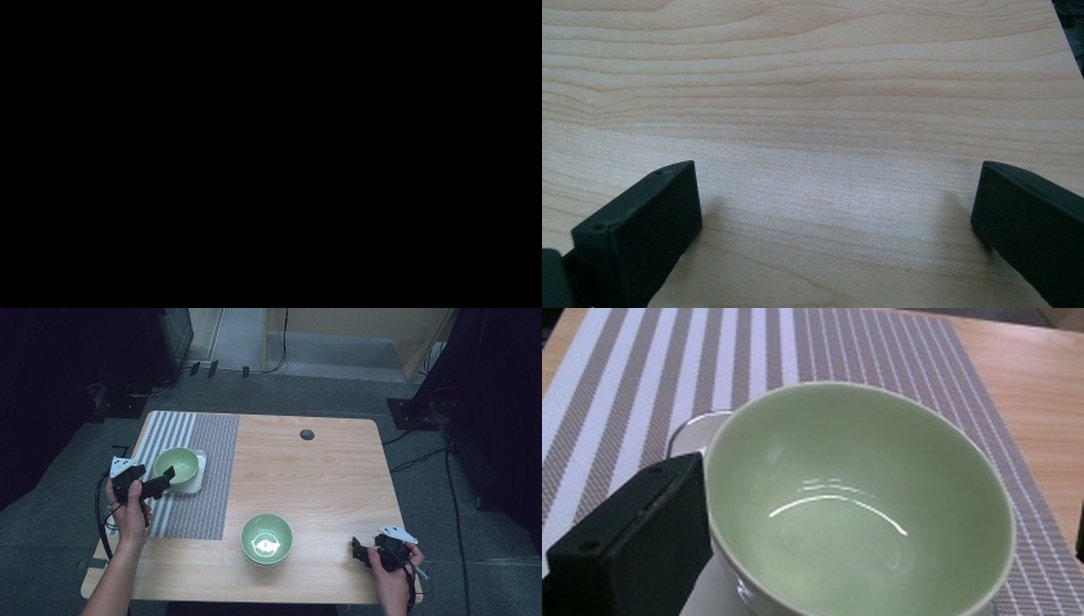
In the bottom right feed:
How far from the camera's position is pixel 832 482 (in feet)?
0.786

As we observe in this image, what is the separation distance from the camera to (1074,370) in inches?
15.73

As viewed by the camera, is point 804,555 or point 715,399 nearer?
point 804,555

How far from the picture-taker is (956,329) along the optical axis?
16.27 inches

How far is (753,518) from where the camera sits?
0.220 m

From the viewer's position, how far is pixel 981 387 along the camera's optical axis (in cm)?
35.5

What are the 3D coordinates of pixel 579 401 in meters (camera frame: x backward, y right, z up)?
(-0.275, -0.135, 0.035)

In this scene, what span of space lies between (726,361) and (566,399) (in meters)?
0.101

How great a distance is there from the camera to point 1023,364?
39.1 cm

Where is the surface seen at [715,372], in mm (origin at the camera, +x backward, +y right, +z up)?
(-313, -65, 61)

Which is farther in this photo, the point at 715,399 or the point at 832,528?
the point at 715,399

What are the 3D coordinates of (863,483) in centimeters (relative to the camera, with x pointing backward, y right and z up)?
(-23.7, 2.7, -1.1)

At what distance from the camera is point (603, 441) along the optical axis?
257 millimetres

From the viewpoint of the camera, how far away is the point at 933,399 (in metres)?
0.332

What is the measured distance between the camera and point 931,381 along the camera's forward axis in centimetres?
34.9

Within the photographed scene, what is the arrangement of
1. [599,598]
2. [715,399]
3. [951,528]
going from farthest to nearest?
[715,399]
[951,528]
[599,598]

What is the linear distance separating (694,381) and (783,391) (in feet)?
0.401

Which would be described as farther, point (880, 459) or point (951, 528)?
point (880, 459)

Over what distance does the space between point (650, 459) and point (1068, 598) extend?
23.5 cm

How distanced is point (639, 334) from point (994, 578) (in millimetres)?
284

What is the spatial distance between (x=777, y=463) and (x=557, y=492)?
0.355 ft

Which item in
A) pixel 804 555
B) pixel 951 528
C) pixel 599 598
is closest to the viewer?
pixel 599 598

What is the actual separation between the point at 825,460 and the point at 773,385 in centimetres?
10.3
